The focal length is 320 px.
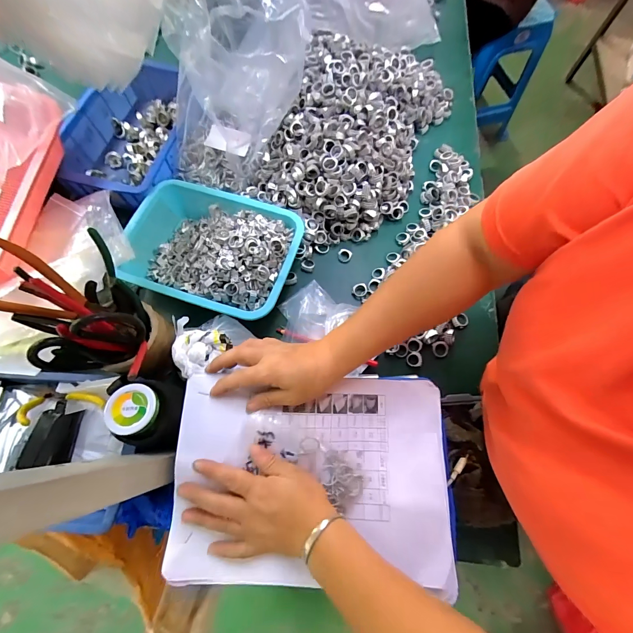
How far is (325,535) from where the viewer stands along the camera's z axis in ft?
0.98

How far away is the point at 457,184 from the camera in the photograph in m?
0.56

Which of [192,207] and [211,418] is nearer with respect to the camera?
[211,418]

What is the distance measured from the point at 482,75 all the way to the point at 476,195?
2.768 feet

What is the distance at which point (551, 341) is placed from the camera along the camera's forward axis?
0.22 m

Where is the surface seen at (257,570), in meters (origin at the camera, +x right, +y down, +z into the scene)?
(-0.062, 0.268, 0.332)

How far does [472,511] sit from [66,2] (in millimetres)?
539

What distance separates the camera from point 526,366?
0.804 ft

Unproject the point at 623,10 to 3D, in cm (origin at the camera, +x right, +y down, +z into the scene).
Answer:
(112.0, -111.6, 115.0)

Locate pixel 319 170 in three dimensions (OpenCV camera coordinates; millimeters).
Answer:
(4, -239, 514)

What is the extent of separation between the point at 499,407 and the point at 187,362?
35.1 centimetres

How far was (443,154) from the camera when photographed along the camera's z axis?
589mm

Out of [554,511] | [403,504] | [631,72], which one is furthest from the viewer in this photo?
[631,72]

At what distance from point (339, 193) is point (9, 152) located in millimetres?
476

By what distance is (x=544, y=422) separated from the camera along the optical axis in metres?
0.22

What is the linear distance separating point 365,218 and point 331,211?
6.4cm

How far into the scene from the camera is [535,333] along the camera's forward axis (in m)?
0.24

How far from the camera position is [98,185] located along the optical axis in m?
0.52

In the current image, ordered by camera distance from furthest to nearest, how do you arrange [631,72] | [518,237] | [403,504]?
1. [631,72]
2. [403,504]
3. [518,237]

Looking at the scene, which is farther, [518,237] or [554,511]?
[518,237]

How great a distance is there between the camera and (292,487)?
1.052ft

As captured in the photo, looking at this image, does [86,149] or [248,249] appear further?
[86,149]

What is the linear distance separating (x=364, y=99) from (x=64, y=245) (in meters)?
0.53
